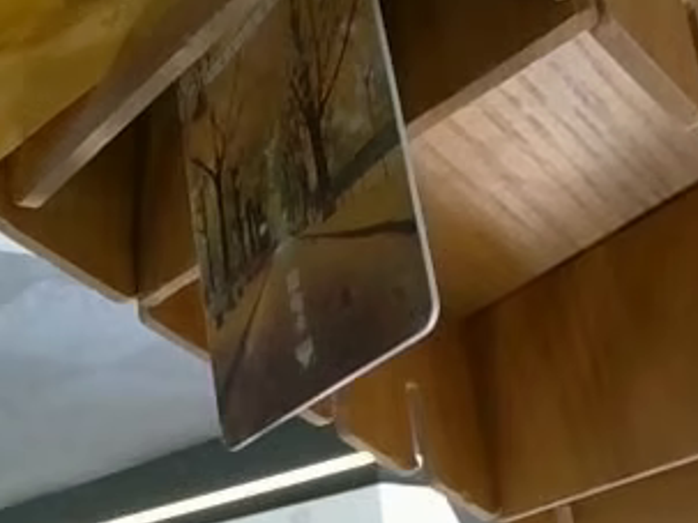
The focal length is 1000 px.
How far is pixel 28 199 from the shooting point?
144 mm

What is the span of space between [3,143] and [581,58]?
0.311 feet

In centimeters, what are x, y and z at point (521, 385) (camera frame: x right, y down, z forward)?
(3.8, 2.8, 22.3)

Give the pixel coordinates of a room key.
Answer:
(309,185)

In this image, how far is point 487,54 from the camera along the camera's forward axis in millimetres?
116

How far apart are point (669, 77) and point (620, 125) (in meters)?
0.076

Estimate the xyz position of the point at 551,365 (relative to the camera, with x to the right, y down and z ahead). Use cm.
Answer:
(4.4, 2.3, 22.0)

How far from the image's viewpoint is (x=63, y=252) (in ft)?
0.498

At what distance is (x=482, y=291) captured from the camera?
230 millimetres

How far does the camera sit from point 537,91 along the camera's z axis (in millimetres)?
180

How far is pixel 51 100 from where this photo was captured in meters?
0.139

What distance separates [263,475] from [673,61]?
10.815 ft

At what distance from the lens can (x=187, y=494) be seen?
335.5 cm

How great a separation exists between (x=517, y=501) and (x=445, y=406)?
2.6cm

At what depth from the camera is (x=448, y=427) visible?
22.1 cm
